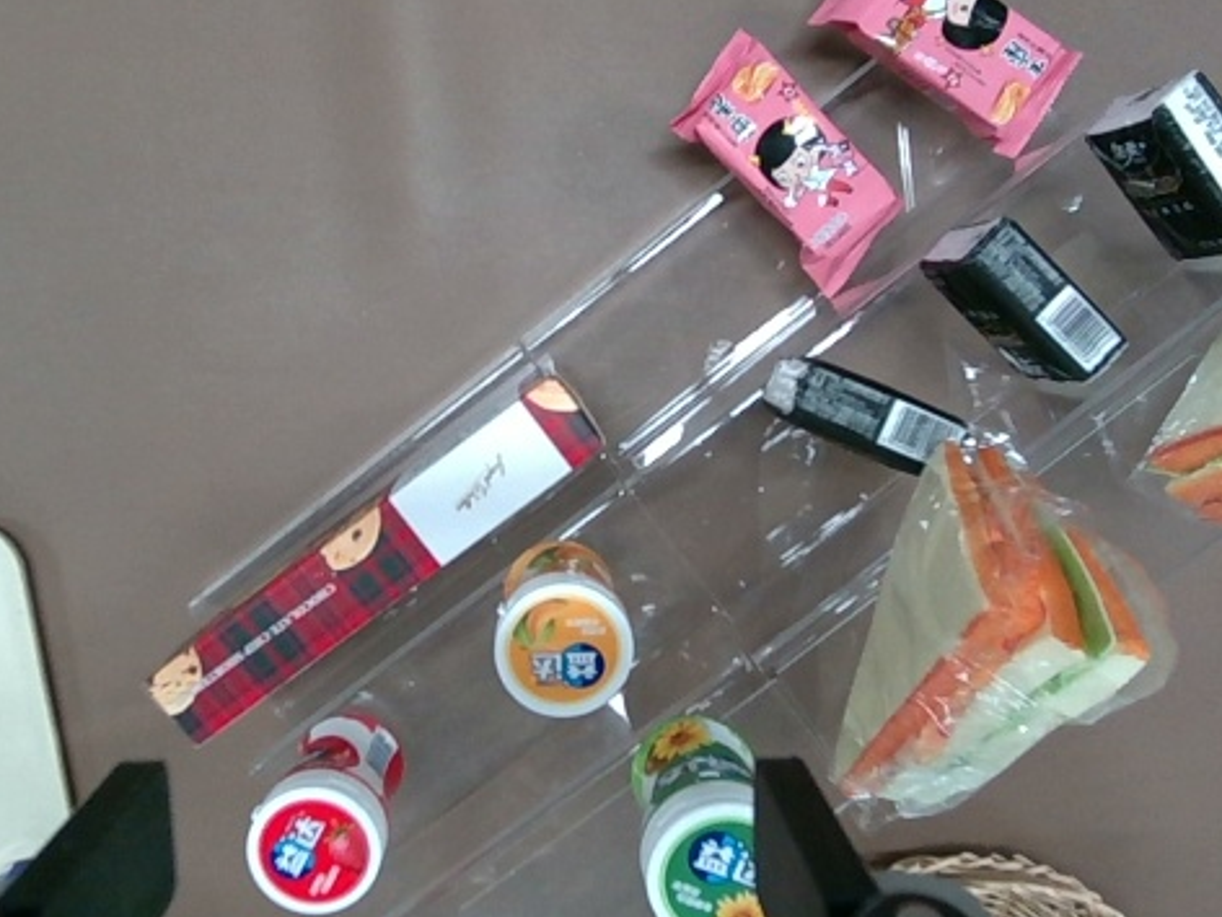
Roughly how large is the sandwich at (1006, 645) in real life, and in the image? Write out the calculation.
True size ~ 12.1 cm
Edges: (951, 803), (1054, 510)
Size in the image = sqrt((1054 - 951)**2 + (803 - 510)**2) = 311 px
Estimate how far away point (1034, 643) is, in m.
0.311
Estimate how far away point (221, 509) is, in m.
0.558
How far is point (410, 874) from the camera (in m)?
0.574
